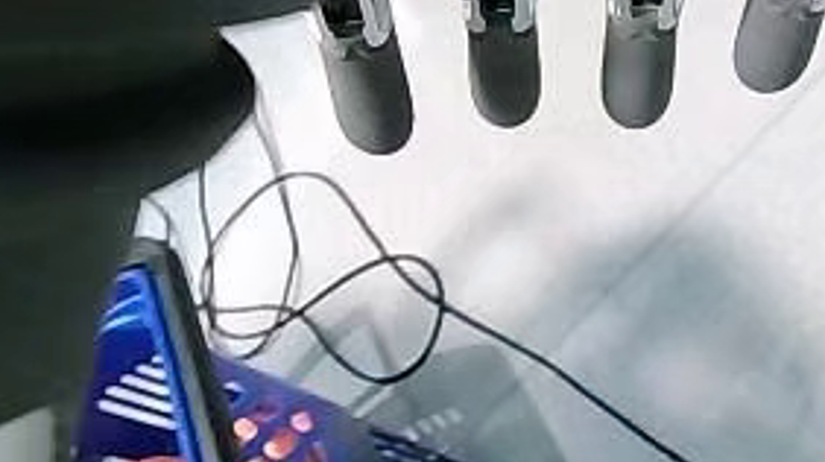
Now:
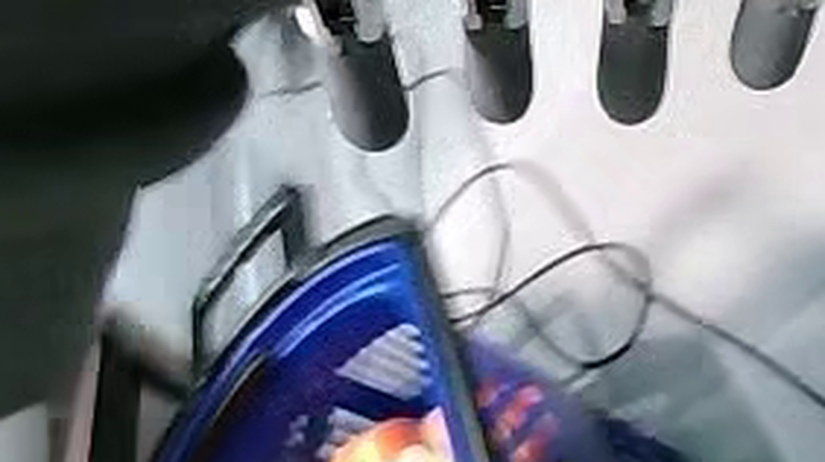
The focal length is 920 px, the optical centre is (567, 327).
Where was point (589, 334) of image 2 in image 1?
[384, 349]
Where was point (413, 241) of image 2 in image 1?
[165, 266]
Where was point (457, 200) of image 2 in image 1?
[243, 214]
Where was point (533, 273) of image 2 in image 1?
[325, 288]
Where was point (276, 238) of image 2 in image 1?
hidden
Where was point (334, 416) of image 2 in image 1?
[89, 455]
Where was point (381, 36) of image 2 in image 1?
on the gripper
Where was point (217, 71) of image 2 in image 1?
on the gripper
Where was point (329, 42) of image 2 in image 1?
on the gripper
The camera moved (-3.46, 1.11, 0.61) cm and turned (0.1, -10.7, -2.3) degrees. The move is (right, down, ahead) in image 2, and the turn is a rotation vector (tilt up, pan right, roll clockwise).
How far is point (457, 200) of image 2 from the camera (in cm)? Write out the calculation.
In image 1: (243, 214)
Lens distortion: small
With the camera's turn undone = (243, 214) rotated by (-0.1, 10.7, 2.3) degrees = (431, 212)
Disparity in x = 431 - 457 = -26 px
Pixels from centre = 431 - 567 = -136 px
Depth = (focal length · move right - pixels from centre · move ahead) / disparity = (920 · (-3.46) - (-136) · 0.61) / (-26) = (-3183.2 - (-82.96)) / (-26) = -3100.24 / (-26) = 119.2 cm
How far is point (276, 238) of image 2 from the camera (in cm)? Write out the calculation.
In image 1: hidden, so can't triangulate
Depth by eye ≈ 71.4 cm
